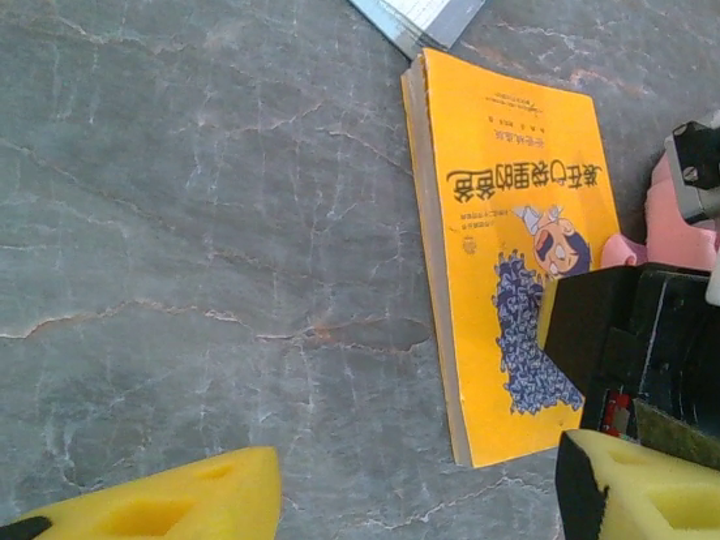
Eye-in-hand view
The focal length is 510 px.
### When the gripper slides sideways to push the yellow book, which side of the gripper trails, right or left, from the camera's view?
left

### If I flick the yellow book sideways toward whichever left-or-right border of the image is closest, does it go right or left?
right

